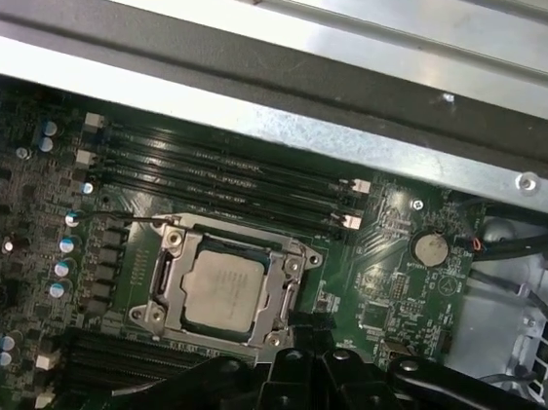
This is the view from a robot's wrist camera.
[request] Quick one: is the cpu near (223, 287) under 9 centimeters wide? Return a boolean.
[reply] True
[request] What's the distance from my viewpoint to the cpu near (223, 287)?
[reply] Roughly 22.3 centimeters.
